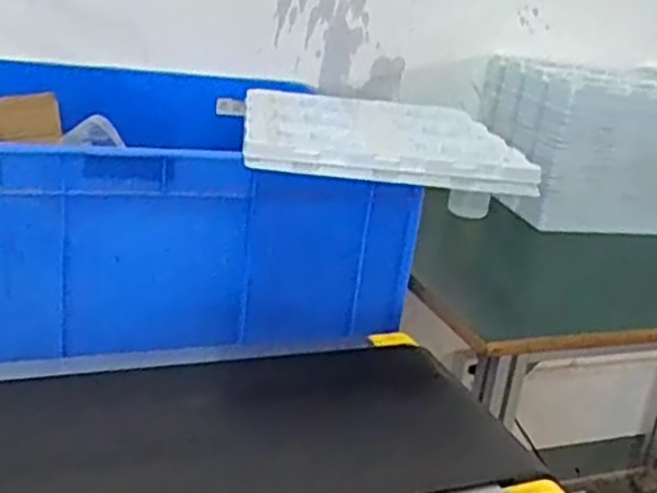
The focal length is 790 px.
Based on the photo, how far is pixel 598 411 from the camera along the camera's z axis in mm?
1766

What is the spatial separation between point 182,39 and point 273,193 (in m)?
0.527

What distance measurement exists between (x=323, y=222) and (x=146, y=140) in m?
0.409

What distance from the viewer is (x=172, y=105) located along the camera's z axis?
1.146 m

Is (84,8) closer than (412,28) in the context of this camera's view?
Yes

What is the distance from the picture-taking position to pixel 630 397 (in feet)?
5.712

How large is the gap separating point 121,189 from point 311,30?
23.09 inches

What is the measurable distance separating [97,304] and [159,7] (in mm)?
590

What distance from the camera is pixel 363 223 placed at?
2.777 ft

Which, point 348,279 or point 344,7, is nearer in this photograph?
point 348,279

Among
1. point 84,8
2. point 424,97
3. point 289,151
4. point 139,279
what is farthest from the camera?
point 424,97

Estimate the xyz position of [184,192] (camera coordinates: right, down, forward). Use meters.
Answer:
(-0.139, -0.052, 0.770)

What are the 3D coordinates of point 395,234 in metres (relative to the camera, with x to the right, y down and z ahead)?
(0.073, -0.014, 0.867)

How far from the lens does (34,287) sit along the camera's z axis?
75.8 cm

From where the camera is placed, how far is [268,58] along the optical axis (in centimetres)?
123.9

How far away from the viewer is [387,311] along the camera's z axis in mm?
908

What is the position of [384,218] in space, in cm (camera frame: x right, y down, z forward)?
(6.1, -3.0, 85.3)

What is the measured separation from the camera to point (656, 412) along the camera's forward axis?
1.756 meters

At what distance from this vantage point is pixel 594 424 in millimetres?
1766

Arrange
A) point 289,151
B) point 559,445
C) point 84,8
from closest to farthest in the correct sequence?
point 289,151
point 84,8
point 559,445

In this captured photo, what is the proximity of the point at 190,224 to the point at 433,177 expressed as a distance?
24.3cm

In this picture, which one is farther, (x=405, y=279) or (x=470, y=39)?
(x=470, y=39)

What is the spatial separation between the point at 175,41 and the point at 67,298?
582 mm
